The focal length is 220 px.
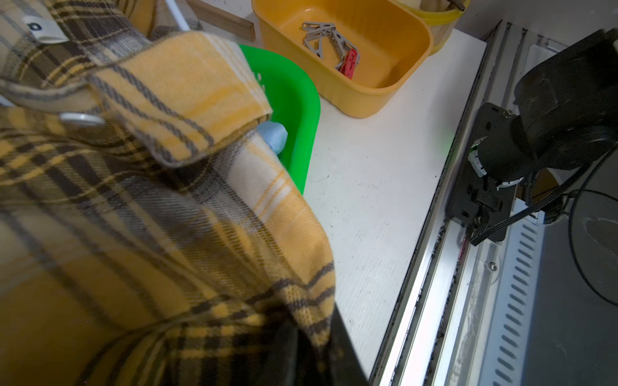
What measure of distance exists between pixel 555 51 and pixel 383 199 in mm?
456

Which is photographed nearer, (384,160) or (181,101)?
(181,101)

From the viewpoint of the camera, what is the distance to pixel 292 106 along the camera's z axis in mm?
225

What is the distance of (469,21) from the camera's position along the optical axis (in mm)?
450

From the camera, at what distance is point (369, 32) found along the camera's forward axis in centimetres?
36.2

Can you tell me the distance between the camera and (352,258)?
25.5 cm

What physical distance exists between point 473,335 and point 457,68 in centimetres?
38.0

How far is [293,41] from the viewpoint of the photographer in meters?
0.277

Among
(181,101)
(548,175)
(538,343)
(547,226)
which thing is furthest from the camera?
(548,175)

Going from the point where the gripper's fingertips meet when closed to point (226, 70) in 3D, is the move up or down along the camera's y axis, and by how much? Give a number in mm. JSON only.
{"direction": "up", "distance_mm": 88}

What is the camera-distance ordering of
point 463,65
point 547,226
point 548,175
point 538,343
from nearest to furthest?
point 538,343 → point 547,226 → point 548,175 → point 463,65

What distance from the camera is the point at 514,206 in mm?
290

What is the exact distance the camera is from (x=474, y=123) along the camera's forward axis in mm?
331

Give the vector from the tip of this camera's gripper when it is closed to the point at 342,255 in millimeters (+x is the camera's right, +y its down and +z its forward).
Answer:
(41, 23, 160)

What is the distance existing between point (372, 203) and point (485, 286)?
0.509 feet

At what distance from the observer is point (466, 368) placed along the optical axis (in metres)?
0.224

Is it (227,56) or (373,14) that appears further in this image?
(373,14)

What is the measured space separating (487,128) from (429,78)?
11.5cm

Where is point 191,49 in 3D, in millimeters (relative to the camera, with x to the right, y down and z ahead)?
(-37, -42, 69)

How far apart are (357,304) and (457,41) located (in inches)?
18.14

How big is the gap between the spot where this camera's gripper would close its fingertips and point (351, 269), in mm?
168

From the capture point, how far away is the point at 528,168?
0.240m

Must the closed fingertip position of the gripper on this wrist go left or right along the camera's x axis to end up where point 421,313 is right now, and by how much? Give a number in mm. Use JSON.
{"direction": "right", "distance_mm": 127}

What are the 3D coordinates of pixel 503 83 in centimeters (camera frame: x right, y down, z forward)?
(33.3, -16.8, 36.8)

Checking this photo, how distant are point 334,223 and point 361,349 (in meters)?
0.126

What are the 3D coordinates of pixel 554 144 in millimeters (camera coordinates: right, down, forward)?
(224, -38, 196)

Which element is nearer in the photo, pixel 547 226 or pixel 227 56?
pixel 227 56
